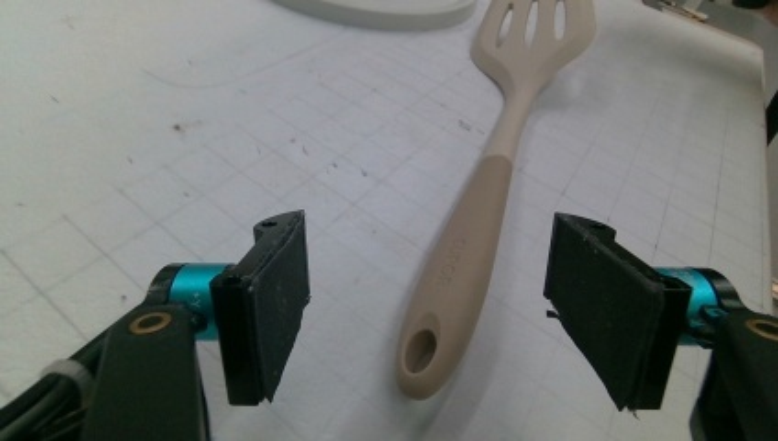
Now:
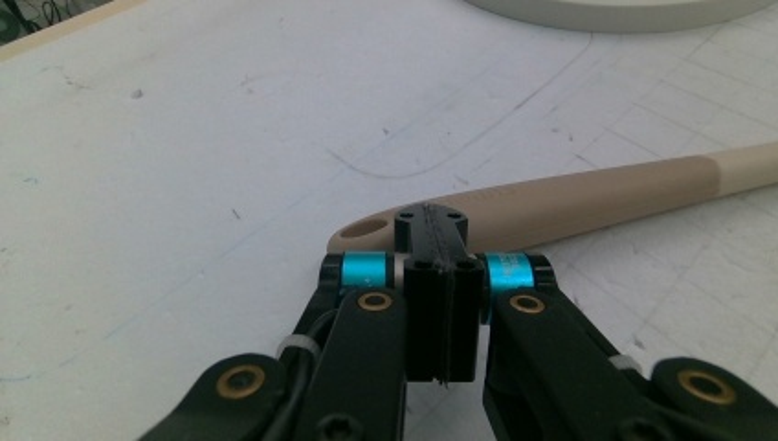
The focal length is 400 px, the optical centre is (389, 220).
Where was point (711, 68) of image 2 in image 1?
[410, 51]
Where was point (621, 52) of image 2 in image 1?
[361, 37]
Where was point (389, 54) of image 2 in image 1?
[199, 19]
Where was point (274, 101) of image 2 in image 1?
[94, 36]
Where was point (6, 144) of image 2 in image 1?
out of view
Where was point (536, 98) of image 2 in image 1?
[302, 54]
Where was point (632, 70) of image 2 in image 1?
[365, 47]
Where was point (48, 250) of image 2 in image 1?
out of view
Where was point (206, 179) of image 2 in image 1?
[23, 77]
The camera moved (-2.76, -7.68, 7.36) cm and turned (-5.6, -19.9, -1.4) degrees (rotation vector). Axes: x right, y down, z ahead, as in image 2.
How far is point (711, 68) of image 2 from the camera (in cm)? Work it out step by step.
Same point in image 1: (410, 51)
Lens distortion: small
With the camera's turn undone = (410, 51) rotated by (5.6, 19.9, 1.4) degrees = (569, -13)
Parallax in x = 569 - 711 = -142 px
Pixels from centre = 569 - 389 = 180 px
Depth = (focal length * move right - pixels from centre * move ahead) / parallax = (400 * (-2.76) - 180 * 7.36) / (-142) = (-1104 - 1324.8) / (-142) = -2428.8 / (-142) = 17.1 cm
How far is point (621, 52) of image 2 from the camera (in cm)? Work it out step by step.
Same point in image 1: (361, 37)
Lens distortion: small
With the camera's turn undone = (361, 37) rotated by (5.6, 19.9, 1.4) degrees = (511, -21)
Parallax in x = 511 - 621 = -110 px
Pixels from centre = 511 - 389 = 122 px
Depth = (focal length * move right - pixels from centre * move ahead) / parallax = (400 * (-2.76) - 122 * 7.36) / (-110) = (-1104 - 897.92) / (-110) = -2001.92 / (-110) = 18.2 cm
